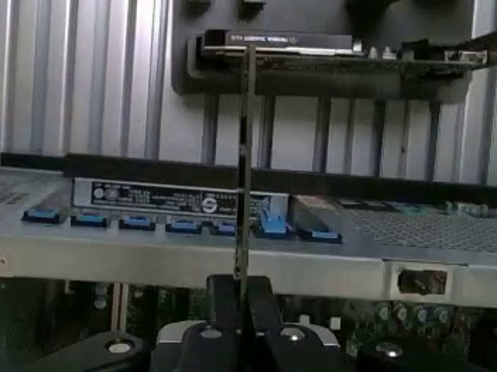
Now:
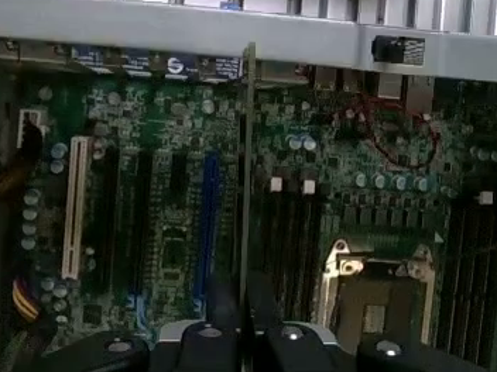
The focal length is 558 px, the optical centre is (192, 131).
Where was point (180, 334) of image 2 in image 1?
on the gripper
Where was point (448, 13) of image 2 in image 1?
[468, 145]
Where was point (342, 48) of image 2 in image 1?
[369, 283]
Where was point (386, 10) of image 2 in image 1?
[408, 144]
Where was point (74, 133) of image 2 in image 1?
hidden
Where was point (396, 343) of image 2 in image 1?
on the gripper
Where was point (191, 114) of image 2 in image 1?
hidden
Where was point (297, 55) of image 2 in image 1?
[330, 289]
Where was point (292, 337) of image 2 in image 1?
on the gripper
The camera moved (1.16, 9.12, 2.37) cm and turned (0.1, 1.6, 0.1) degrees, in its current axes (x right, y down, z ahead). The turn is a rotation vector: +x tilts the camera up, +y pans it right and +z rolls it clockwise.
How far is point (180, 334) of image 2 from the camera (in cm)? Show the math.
Match in image 1: it moves with the camera, so can't triangulate
Estimated depth ≈ 11.5 cm
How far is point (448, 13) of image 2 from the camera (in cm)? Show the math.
Match in image 1: (468, 145)
Lens distortion: small
Without the rotation = (468, 145) rotated by (-0.1, -1.6, -0.1) degrees = (449, 145)
Parallax in y = 145 - 13 = 132 px
Pixels from centre = 145 - 131 = 14 px
Depth = (focal length × move down - pixels from centre × move ahead) / parallax = (558 × 9.12 - 14 × 2.37) / 132 = (5088.96 - 33.18) / 132 = 5055.78 / 132 = 38.3 cm
